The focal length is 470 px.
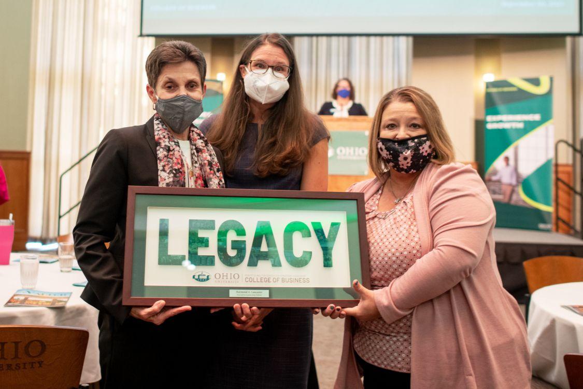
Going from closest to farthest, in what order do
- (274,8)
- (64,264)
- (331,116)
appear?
(64,264) < (331,116) < (274,8)

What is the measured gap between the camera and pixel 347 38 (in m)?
8.37

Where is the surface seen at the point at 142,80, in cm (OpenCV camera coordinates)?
(-267, -204, 842)

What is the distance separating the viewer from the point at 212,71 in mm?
8508

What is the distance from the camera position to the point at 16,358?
1409 mm

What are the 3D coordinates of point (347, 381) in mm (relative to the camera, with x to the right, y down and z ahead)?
(176, 590, 1478)

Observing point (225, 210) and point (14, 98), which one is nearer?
point (225, 210)

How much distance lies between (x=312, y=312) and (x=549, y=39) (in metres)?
8.30

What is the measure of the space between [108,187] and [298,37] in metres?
7.46

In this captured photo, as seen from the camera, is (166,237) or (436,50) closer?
(166,237)

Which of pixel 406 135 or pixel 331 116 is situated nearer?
pixel 406 135

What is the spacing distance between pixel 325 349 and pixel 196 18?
5.54 meters

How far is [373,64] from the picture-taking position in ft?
27.3

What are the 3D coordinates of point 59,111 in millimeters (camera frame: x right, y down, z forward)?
(-3998, -1427, 8102)

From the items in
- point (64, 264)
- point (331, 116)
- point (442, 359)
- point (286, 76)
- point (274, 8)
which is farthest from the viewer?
point (274, 8)

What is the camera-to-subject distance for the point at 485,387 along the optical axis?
1.24m

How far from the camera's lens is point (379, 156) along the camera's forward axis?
5.12 ft

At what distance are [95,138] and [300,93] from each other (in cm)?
743

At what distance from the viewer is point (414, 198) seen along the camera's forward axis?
1.40 meters

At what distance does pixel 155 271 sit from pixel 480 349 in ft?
2.91

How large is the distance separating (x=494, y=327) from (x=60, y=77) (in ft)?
28.0

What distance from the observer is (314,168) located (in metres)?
1.65

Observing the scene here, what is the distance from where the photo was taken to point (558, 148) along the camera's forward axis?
7.95m
